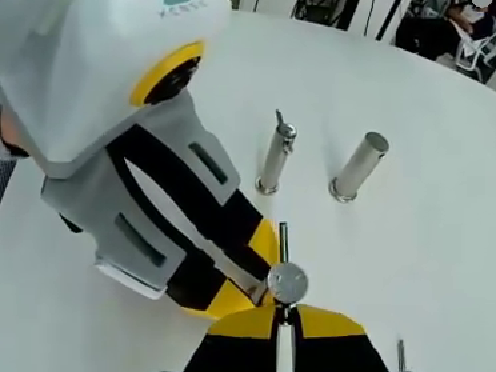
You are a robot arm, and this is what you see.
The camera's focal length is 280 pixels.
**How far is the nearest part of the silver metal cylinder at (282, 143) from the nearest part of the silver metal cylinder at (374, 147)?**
around 48 mm

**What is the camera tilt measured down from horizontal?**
around 55 deg

